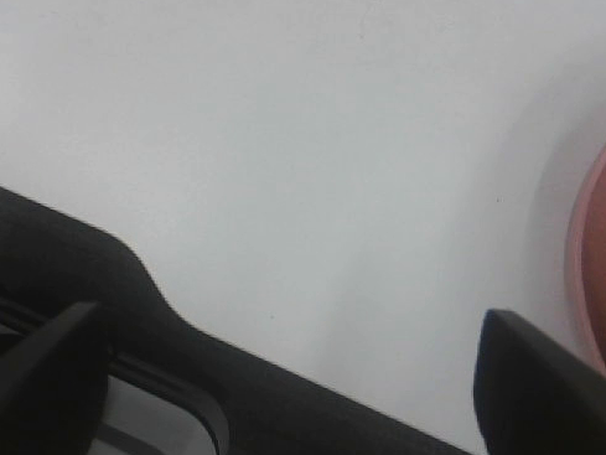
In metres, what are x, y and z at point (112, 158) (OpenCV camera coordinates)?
(-0.095, -0.035, 0.308)

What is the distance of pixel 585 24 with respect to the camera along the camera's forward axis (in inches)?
11.68

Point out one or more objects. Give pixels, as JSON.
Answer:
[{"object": "black bar", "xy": [86, 274]}]

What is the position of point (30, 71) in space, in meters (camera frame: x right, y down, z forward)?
(-0.137, -0.079, 0.309)

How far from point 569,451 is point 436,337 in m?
0.200

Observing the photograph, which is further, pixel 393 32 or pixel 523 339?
pixel 393 32

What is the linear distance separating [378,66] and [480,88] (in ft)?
0.166

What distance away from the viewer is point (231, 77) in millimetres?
307

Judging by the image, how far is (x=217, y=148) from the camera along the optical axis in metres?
0.307

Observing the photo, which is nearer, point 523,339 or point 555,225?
point 523,339

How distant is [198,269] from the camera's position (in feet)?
0.999

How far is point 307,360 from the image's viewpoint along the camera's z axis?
301 millimetres

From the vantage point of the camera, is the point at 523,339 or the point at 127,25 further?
the point at 127,25

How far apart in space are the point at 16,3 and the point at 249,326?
202mm

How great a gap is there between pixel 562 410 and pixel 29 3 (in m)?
0.311

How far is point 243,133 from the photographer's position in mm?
307

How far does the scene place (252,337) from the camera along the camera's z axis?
0.992 feet

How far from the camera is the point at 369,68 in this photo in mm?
304
